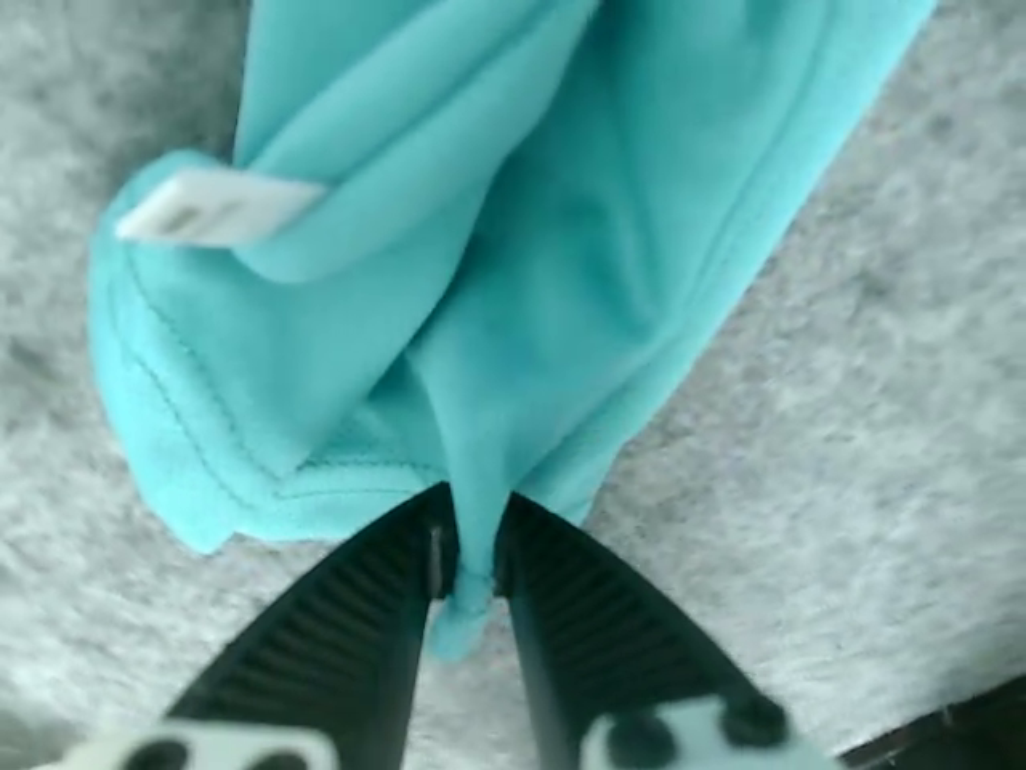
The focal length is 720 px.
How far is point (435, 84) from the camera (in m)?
0.09
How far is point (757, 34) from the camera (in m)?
0.09
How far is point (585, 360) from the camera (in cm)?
11.4
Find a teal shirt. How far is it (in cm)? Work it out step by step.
Location: (545, 243)
Edge pixels: (247, 53), (691, 363)
Size in pixels = √((691 − 247)² + (363 − 53)²) = 542 px
Physical size ≈ 8.3 cm
Distance from the camera = focal length × physical size / size in pixels = 720 × 8.3 / 542 = 11.0 cm
